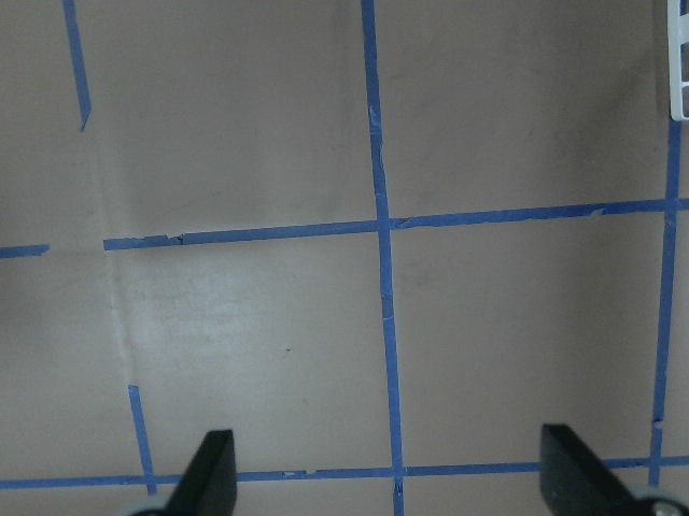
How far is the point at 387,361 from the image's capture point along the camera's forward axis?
1.498 ft

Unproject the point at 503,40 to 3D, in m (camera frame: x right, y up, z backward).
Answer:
(0.123, 0.172, -0.393)

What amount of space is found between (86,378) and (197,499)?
43.0 cm

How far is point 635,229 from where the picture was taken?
41.8cm

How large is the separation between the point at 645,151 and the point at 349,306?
27.6 cm

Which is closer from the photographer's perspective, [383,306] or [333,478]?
[383,306]

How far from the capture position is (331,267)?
1.446ft

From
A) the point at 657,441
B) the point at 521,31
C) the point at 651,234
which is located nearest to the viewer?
the point at 521,31

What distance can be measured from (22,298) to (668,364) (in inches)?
23.21

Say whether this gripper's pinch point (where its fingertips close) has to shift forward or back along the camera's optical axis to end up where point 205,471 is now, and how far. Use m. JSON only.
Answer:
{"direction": "back", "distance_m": 0.040}

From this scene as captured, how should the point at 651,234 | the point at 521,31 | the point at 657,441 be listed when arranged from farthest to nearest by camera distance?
the point at 657,441, the point at 651,234, the point at 521,31

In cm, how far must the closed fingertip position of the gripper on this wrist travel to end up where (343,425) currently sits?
32.9

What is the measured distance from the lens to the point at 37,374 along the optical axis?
0.48 metres

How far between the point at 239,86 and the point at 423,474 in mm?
390

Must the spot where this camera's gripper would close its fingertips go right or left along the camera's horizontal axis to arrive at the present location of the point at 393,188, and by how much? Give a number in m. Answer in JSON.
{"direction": "right", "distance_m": 0.028}

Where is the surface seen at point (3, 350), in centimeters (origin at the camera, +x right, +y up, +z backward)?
(-32.8, -8.9, -47.7)

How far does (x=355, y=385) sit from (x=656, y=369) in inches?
10.55

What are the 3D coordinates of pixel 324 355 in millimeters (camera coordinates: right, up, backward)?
(-20, -89, -459)

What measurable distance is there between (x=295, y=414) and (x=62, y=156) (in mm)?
311

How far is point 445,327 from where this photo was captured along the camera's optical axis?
17.57 inches

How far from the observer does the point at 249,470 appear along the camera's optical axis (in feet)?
1.60

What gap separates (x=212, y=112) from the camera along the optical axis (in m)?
0.42

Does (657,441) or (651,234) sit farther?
(657,441)

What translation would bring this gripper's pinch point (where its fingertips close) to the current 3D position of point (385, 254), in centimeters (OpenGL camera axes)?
(2.2, 6.1, -27.5)

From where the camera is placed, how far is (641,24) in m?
0.38

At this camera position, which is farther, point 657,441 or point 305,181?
point 657,441

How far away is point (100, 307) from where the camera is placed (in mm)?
462
